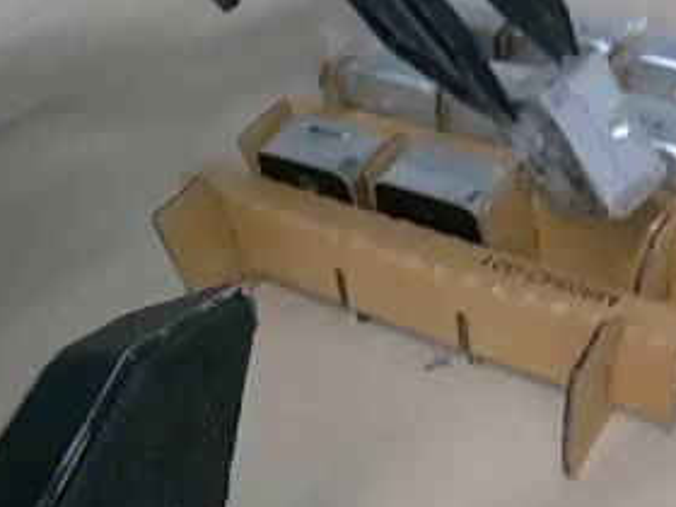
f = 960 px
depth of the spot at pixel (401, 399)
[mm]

approximately 296 millimetres

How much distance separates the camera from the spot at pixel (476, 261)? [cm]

approximately 28 centimetres

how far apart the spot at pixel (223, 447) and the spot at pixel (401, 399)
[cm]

approximately 21 centimetres

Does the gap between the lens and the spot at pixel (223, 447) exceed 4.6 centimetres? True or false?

true

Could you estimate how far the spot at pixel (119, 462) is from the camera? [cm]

approximately 7 centimetres

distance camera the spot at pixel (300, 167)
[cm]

approximately 32 centimetres

